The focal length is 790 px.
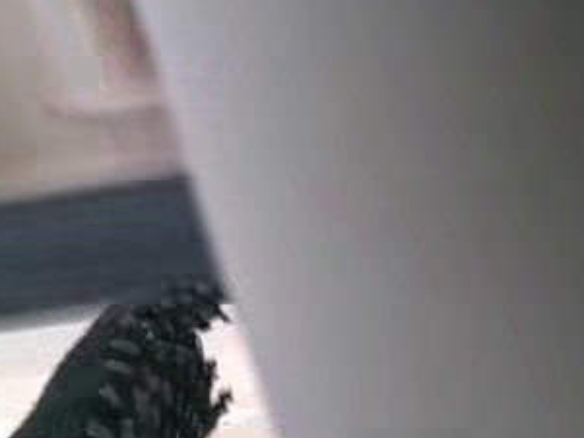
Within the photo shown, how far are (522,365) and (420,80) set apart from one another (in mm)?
19

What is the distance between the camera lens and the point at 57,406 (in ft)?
0.24

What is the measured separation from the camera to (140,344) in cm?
8.1

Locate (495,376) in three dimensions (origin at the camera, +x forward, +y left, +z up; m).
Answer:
(0.050, -0.013, -0.010)

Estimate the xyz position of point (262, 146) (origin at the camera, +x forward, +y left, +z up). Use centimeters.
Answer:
(5.1, 0.2, 0.4)

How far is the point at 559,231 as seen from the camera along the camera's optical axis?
0.04 metres

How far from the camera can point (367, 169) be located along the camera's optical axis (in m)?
0.05

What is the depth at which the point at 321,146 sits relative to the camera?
48 millimetres

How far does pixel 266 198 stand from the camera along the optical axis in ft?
0.17

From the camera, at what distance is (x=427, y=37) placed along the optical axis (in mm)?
42

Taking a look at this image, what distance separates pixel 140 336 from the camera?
0.08 meters

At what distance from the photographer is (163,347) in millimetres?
82

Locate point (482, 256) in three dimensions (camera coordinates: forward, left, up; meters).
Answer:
(0.046, -0.011, -0.002)
